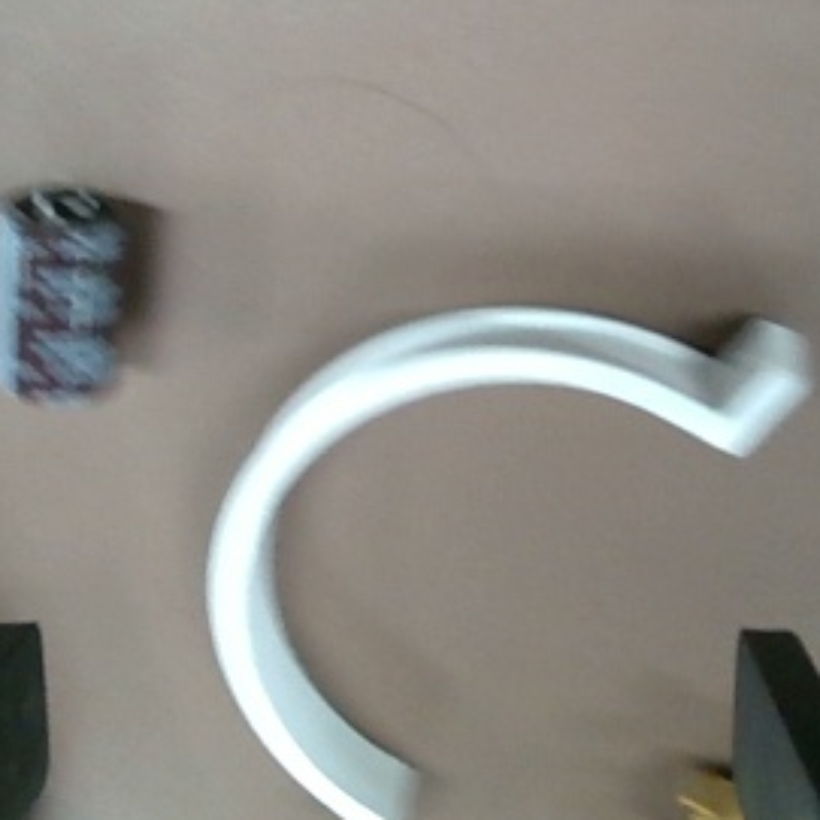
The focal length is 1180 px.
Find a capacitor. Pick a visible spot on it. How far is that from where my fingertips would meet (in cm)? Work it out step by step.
Where the fingertips would meet: at (389, 692), depth ≈ 16.4 cm
Capacitor: at (62, 234), depth ≈ 27.2 cm
Ahead = object depth - fingertip depth = 27.2 - 16.4 = 10.8 cm
Right of the fingertips ≈ -8.3 cm
Down from the fingertips ≈ -6.6 cm
Straight-line distance = sqrt(ahead^2 + right^2 + down^2) = sqrt(10.8^2 + (-8.3)^2 + (-6.6)^2) = 15.1 cm
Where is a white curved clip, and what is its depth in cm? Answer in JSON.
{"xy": [727, 400], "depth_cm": 27.0}
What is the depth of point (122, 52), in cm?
28.0
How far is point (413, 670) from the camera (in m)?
0.33
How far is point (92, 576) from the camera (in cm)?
33.3
